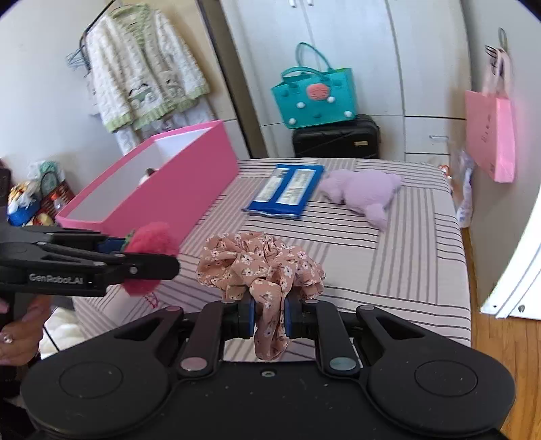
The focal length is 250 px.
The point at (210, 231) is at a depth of 0.359m.
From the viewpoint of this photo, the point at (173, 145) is 0.493m away.
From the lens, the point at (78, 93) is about 1.068m away.
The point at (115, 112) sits 0.836m from the camera.
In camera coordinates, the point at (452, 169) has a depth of 0.925m.
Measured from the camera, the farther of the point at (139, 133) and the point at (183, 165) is the point at (139, 133).
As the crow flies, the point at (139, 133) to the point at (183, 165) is 0.929m.
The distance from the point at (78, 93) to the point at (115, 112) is 0.714m.
